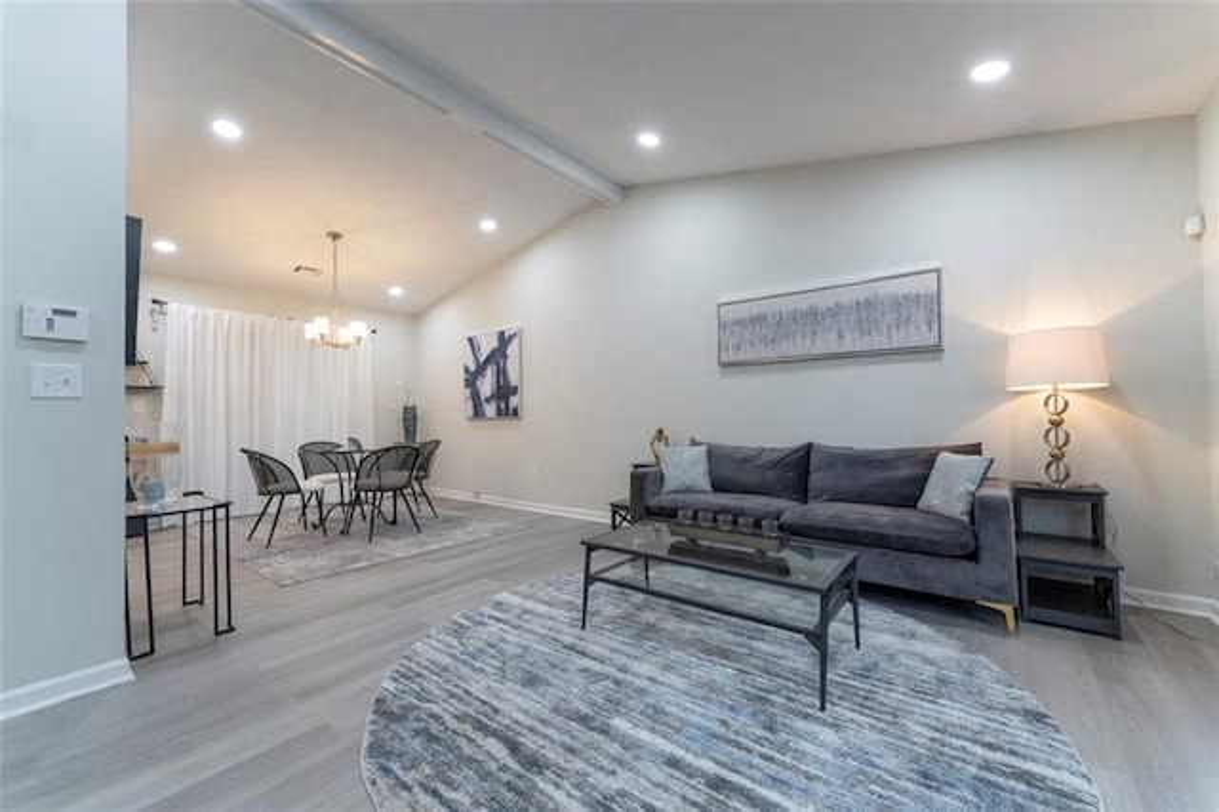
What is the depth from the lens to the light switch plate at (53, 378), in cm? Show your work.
Opposite edges: (30, 380), (82, 380)
Physical size across the line of sight ≈ 19.7 cm
Size in the image = 82 − 30 = 52 px
Focal length ≈ 510 px
Depth = focal length × physical size / size in the image = 510 × 19.7 / 52 = 193.2 cm
